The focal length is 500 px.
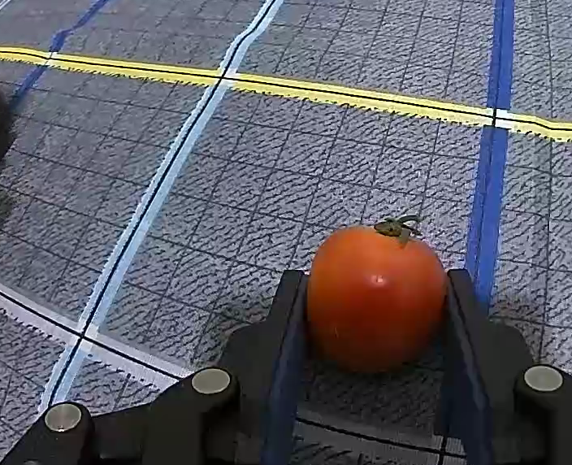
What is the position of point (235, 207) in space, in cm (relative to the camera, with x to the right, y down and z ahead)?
(-1.6, -0.7, 15.4)

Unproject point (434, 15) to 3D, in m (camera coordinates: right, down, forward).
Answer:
(0.061, -0.090, 0.188)

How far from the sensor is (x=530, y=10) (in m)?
0.182

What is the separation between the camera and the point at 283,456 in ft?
0.275

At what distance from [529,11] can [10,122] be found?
0.780 ft

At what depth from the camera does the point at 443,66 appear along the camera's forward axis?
17.1 cm

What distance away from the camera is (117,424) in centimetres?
8.3

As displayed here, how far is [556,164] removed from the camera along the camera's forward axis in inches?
5.52

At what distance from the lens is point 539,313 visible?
0.387 feet

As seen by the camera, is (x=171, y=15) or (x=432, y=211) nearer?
(x=432, y=211)

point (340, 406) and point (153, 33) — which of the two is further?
point (153, 33)

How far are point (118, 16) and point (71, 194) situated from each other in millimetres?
113

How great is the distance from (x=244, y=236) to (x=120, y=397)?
6.0 cm

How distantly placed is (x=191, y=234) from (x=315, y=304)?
5.8 cm

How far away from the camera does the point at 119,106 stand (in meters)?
0.191

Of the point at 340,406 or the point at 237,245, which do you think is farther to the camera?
the point at 237,245

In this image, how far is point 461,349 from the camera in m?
0.091

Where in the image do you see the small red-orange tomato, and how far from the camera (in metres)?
(377, 297), 0.102 metres
